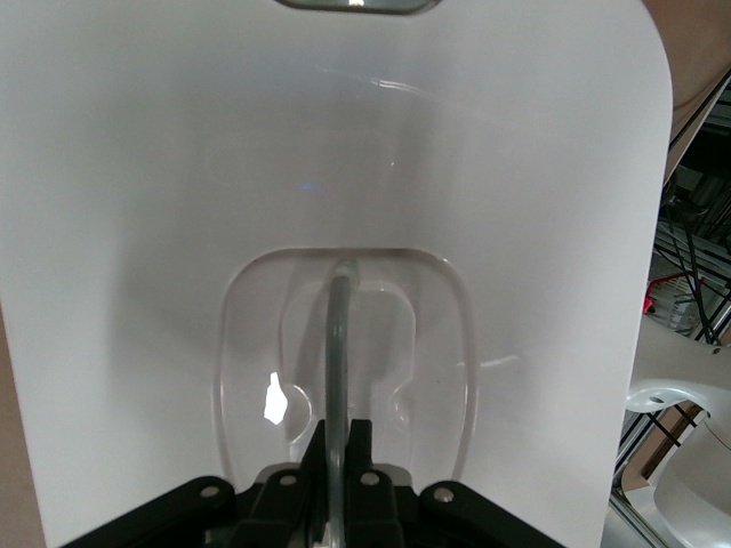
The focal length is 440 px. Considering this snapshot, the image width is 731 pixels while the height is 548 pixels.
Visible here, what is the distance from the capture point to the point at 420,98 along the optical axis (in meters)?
0.168

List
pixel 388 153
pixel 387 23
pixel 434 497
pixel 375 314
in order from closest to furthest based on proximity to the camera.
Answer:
pixel 434 497 < pixel 387 23 < pixel 388 153 < pixel 375 314

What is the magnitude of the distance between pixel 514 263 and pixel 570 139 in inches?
2.23

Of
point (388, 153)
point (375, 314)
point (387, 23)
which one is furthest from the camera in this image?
point (375, 314)

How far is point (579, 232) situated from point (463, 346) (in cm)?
7.4

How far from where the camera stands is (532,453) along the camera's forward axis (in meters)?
0.234

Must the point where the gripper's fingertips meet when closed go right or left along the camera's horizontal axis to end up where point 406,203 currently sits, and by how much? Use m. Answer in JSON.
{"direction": "right", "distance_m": 0.026}

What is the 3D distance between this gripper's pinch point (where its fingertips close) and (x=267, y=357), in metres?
0.051

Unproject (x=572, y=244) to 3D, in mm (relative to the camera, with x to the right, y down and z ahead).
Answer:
(92, -15, 199)

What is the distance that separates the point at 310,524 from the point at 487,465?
5.60 inches

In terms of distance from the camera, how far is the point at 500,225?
0.193 meters

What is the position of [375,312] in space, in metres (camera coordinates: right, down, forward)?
(0.003, 0.015, 0.195)

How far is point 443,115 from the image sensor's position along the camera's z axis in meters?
0.172

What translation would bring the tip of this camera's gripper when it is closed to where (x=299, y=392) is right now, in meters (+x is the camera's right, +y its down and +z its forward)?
(-0.020, -0.013, 0.029)

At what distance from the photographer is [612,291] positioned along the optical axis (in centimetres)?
20.7

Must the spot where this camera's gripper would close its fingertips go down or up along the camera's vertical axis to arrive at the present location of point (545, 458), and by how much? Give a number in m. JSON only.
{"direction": "down", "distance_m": 0.033}

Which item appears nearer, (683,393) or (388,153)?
(388,153)

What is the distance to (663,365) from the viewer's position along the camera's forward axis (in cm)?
47.9

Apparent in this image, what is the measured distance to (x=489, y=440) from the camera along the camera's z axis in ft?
0.746

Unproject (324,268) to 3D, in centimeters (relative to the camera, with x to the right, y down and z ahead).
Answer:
(-1.8, -0.4, 18.5)

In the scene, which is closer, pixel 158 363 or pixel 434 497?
pixel 434 497

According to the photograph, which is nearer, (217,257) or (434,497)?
(434,497)

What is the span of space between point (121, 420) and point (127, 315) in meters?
0.046

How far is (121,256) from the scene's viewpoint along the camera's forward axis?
171 millimetres

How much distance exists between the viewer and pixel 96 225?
165 millimetres

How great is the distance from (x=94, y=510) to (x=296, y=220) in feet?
0.499

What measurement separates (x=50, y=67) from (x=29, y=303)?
0.083 metres
